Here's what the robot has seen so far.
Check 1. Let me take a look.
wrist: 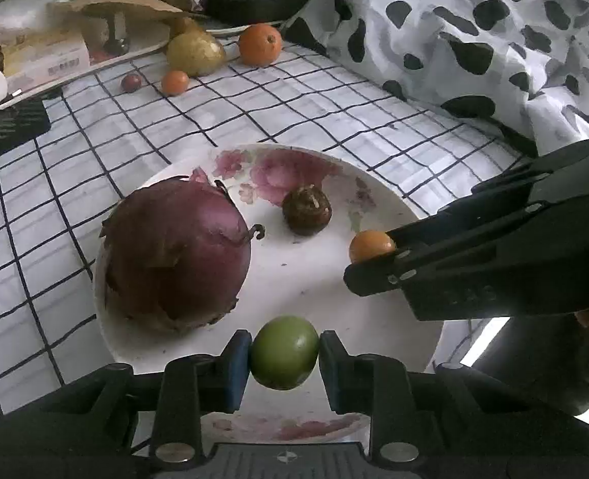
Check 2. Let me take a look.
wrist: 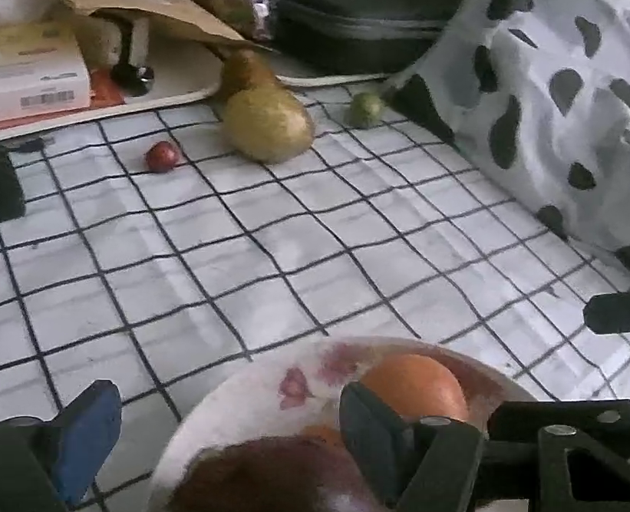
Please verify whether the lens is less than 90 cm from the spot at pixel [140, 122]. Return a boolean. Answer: True
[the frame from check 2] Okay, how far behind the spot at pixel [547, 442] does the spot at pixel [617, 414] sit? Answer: 4.9 cm more distance.
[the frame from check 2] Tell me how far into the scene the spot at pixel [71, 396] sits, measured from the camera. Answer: Looks like 23.3 cm.
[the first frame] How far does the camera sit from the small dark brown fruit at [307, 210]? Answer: It's roughly 24.2 cm from the lens.
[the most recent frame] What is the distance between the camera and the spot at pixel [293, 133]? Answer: Estimated at 37.4 cm.
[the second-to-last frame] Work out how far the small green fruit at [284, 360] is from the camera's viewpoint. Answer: 13.2 cm or so.
